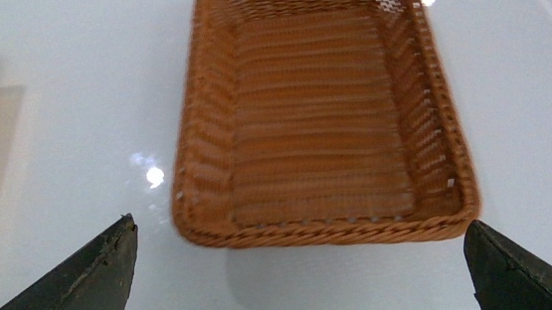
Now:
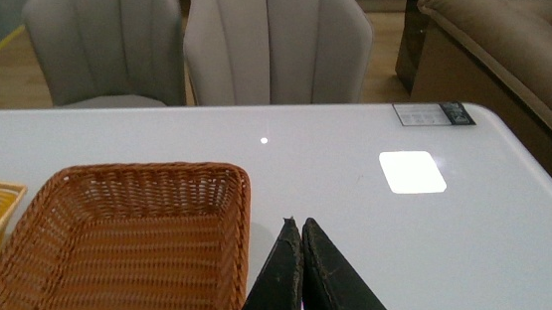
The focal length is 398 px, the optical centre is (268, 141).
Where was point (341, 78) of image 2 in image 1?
out of view
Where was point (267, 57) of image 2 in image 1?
out of view
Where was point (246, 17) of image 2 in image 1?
out of view
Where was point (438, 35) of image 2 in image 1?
out of view
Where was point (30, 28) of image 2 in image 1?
out of view
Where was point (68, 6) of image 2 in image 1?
out of view
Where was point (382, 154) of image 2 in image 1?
out of view
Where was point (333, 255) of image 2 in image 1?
on the gripper
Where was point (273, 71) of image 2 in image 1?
out of view
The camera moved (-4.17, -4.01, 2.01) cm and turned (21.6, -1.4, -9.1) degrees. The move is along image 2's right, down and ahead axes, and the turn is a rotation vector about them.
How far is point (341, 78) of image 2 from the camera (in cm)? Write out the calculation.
Match in image 1: out of view, so can't triangulate
Estimated depth ≈ 95.4 cm
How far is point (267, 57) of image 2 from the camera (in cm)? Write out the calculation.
Match in image 1: out of view, so can't triangulate
Estimated depth ≈ 97.6 cm
